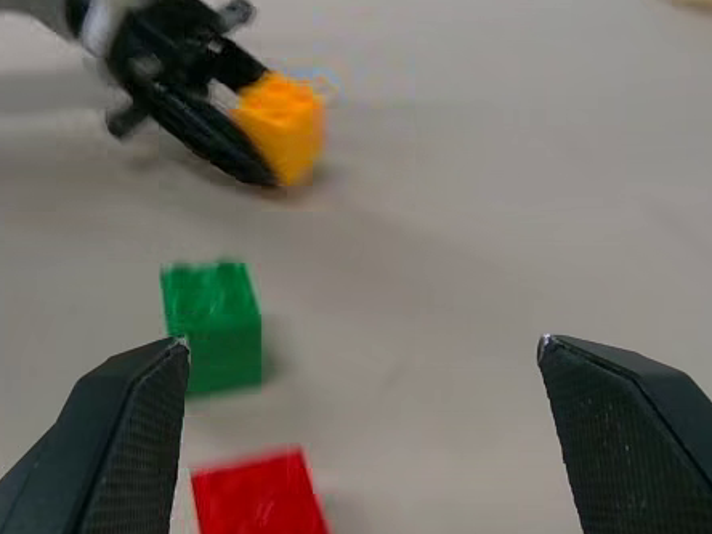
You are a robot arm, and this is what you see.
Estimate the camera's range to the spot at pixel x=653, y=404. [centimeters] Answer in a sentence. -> Relative to the camera, the spot at pixel x=653, y=404 sits at a depth of 7.5 cm.
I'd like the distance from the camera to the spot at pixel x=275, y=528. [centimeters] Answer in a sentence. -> Relative to the camera, the spot at pixel x=275, y=528 sits at a depth of 15.7 cm.
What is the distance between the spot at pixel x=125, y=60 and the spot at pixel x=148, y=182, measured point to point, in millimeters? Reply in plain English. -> Straight-line distance, the spot at pixel x=125, y=60 to the spot at pixel x=148, y=182: 58 mm.
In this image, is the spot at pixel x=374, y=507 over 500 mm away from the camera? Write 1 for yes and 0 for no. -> 0
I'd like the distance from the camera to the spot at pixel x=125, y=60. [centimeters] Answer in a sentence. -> Relative to the camera, the spot at pixel x=125, y=60 sits at a depth of 29.6 cm.
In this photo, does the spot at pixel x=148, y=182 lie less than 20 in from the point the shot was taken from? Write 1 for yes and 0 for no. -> 1
